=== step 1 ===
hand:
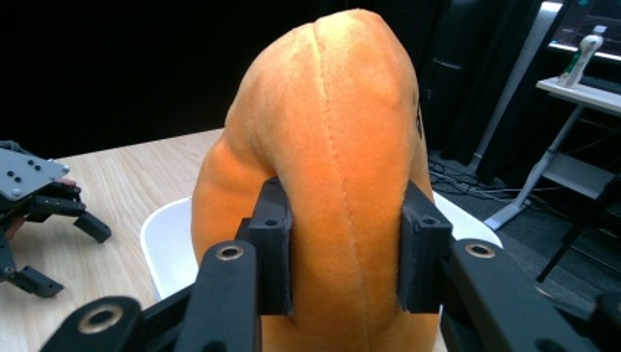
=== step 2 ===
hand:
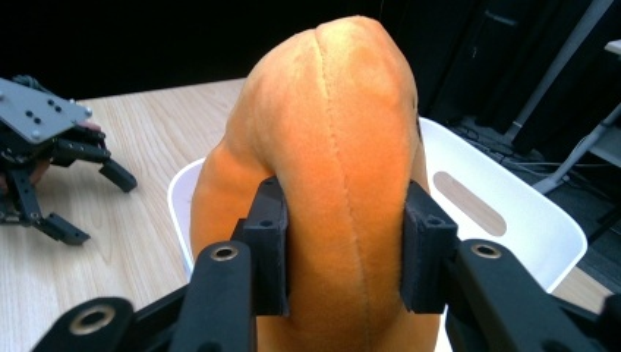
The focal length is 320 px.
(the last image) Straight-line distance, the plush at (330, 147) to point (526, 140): 2.15 m.
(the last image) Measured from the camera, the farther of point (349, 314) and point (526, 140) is point (526, 140).
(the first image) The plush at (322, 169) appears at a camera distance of 0.07 m.
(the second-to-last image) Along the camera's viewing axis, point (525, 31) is 1.67 m out.
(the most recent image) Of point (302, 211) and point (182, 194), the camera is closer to point (302, 211).
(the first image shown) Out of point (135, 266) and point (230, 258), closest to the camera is point (230, 258).
